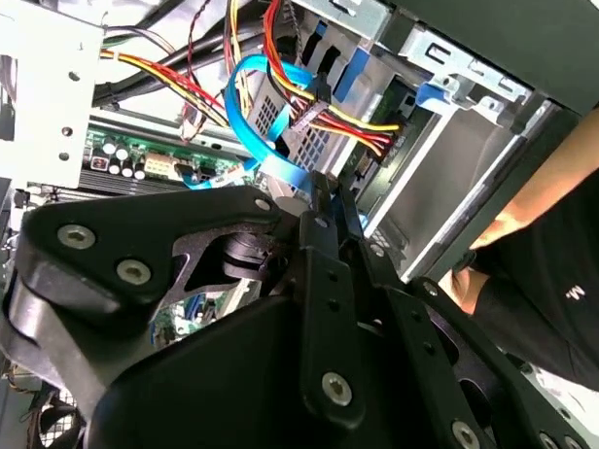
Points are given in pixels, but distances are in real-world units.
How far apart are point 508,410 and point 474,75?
0.134 meters

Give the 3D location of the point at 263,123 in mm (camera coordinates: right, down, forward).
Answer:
(-27, -74, 283)

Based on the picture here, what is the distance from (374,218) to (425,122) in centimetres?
6.1

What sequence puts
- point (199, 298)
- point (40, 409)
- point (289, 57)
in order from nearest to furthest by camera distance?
point (289, 57) → point (40, 409) → point (199, 298)

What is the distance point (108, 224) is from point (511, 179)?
208mm

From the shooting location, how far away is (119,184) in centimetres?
30.1

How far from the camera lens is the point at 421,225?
271mm

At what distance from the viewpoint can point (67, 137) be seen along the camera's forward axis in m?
0.131

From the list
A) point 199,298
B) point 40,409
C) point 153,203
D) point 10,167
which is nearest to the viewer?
point 153,203

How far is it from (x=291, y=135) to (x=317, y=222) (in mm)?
139

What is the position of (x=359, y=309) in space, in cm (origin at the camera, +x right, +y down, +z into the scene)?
(1.7, 2.4, 11.0)

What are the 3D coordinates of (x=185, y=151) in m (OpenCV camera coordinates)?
(-0.093, -0.060, 0.312)

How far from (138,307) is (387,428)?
50 mm

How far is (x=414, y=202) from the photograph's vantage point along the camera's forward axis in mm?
282

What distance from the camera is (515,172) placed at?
0.210 metres

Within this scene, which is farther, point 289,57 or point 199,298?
point 199,298

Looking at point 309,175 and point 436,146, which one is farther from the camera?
point 436,146

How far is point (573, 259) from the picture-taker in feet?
2.048

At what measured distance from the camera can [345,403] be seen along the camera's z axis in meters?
0.063

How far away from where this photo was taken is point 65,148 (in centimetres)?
13.3

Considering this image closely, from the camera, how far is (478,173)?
22.1 centimetres

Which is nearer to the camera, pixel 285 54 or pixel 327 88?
pixel 327 88

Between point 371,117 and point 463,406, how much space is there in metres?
0.145
